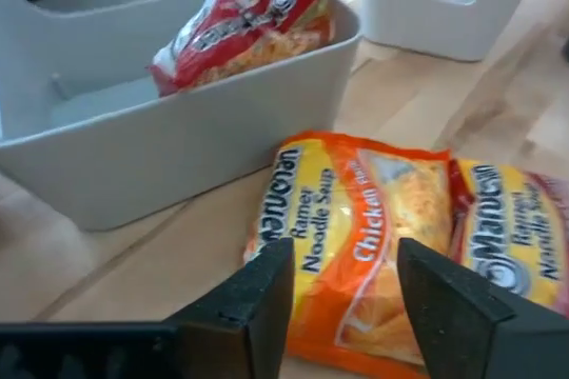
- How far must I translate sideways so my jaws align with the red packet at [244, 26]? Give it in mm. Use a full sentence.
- Relative to the jaws, the side-to-side position of the red packet at [244, 26] is 46 millimeters left.
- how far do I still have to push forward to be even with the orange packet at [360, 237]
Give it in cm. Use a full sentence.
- Projected onto the approach axis, the distance from the fingertips to the orange packet at [360, 237] comes to 4.6 centimeters.
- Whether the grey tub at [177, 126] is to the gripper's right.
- nope
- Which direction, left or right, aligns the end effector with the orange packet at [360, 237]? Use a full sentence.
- Relative to my fingers, the orange packet at [360, 237] is on my right.
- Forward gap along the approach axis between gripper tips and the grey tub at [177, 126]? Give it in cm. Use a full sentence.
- The grey tub at [177, 126] lies ahead of the gripper tips, along the gripper axis, by 5.9 centimeters.
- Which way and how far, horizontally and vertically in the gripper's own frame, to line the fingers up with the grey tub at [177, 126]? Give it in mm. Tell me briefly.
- It's 73 millimeters left and 31 millimeters up.
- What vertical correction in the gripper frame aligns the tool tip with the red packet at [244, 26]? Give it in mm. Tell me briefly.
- The gripper should go 75 millimeters up.
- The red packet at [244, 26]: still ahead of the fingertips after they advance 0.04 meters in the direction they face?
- yep
